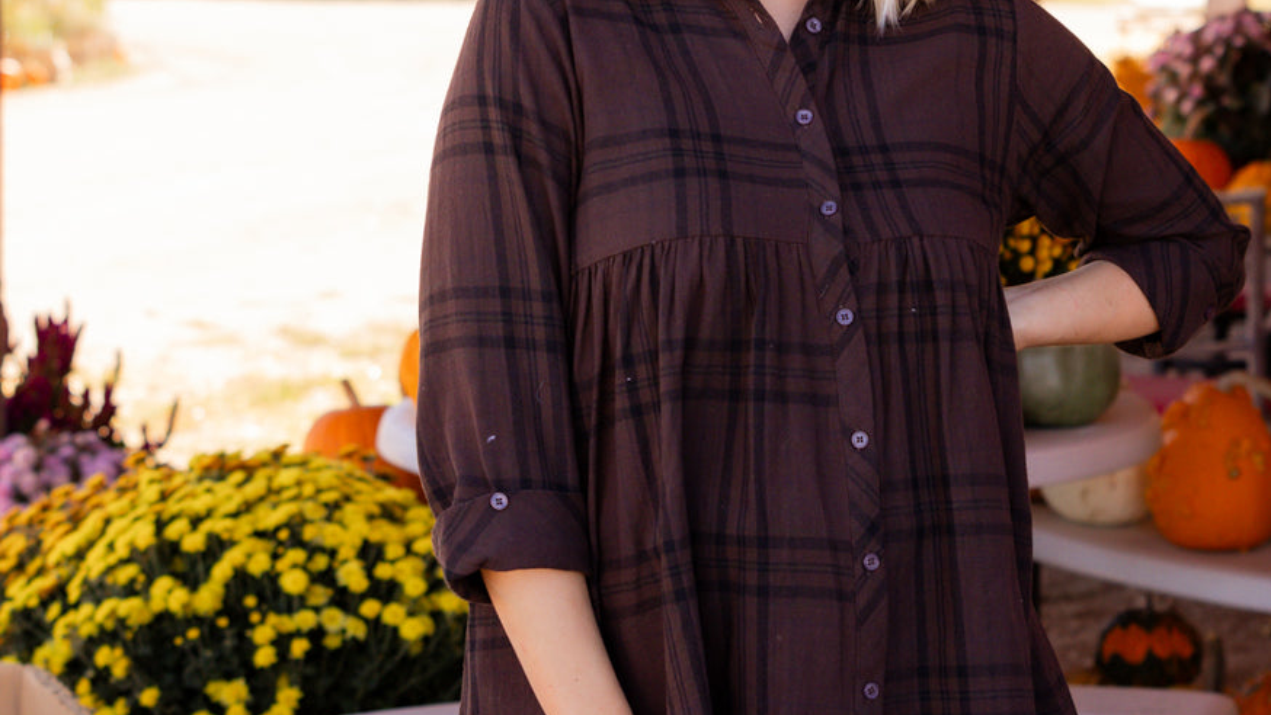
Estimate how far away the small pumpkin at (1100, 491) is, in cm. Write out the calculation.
Endpoints: (1040, 496), (1144, 471)
Physical size ~ 17.1 cm
Size in the image = sqrt((1144 - 1040)**2 + (496 - 471)**2) = 107 px
Focal length ~ 2030 px
Depth = focal length * physical size / size in the image = 2030 * 17.1 / 107 = 324.4 cm
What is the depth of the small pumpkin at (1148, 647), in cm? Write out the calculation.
Endpoints: (1095, 650), (1203, 650)
Physical size ~ 18.0 cm
Size in the image = 1203 - 1095 = 108 px
Depth = focal length * physical size / size in the image = 2030 * 18.0 / 108 = 338.3 cm
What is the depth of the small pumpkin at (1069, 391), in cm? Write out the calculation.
Endpoints: (1018, 382), (1121, 382)
Physical size ~ 13.5 cm
Size in the image = 1121 - 1018 = 103 px
Depth = focal length * physical size / size in the image = 2030 * 13.5 / 103 = 266.1 cm
